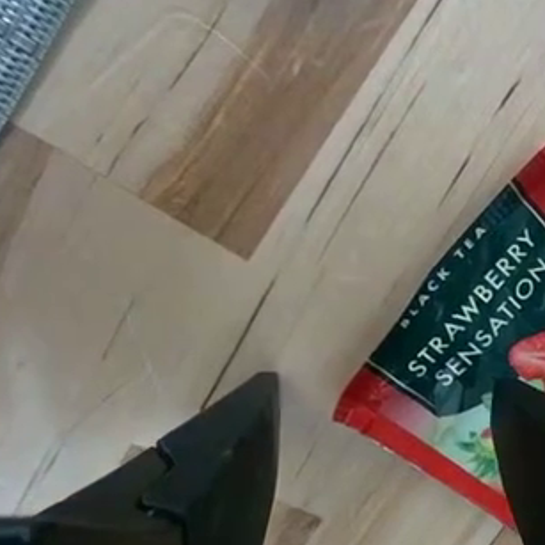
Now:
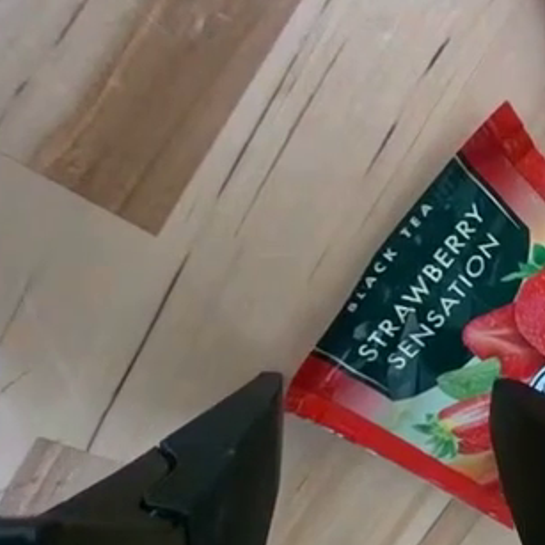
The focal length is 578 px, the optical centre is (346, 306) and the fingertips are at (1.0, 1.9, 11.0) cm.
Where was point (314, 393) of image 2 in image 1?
[364, 405]
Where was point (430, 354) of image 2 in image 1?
[476, 372]
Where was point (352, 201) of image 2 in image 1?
[426, 229]
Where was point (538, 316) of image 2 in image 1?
out of view
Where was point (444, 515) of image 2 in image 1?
[501, 536]
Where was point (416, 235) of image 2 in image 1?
[469, 256]
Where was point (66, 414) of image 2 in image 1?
[157, 424]
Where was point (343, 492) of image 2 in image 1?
[406, 508]
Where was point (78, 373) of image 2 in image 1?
[170, 386]
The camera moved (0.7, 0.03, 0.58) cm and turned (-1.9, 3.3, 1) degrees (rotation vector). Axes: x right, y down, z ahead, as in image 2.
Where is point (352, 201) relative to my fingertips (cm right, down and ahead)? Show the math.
Same point in image 1: (426, 229)
Lens distortion: small
With the camera's turn undone = (426, 229) rotated by (1.9, -3.3, -1) degrees = (391, 209)
Shift in x = 391 − 352 = 39 px
Pixels from centre = 391 − 346 = 45 px
Depth = (focal length × move right − pixels from centre × move ahead) ÷ shift = (578 × 0.7 − 45 × 0.58) ÷ 39 = (404.6 − 26.1) ÷ 39 = 378.5 ÷ 39 = 9.7 cm
Right of the camera = (x − centre x) × depth ÷ focal length = (352 − 346) × 9.7 ÷ 578 = 0.1 cm
Down from the camera = (y − centre y) × depth ÷ focal length = (201 − 306) × 9.7 ÷ 578 = -1.8 cm
From the fingertips = (right, down, depth) − fingertips = (0.1, -1.8, 9.7) − (1.0, 1.9, 11.0) = (-0.9, -3.7, -1.3) cm
Would closing now pinch that exact spot? no
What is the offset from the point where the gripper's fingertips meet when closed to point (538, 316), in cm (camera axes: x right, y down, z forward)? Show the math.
Same point in image 1: out of view, so can't triangulate
Estimated depth ≈ 11.4 cm
Right of the camera = (x − centre x) × depth ÷ focal length = (538 − 346) × 11.4 ÷ 578 = 3.8 cm
Down from the camera = (y − centre y) × depth ÷ focal length = (316 − 306) × 11.4 ÷ 578 = 0.2 cm
From the fingertips = (right, down, depth) − fingertips = (3.8, 0.2, 11.4) − (1.0, 1.9, 11.0) = (2.8, -1.7, 0.4) cm
Would closing now pinch that exact spot? maybe
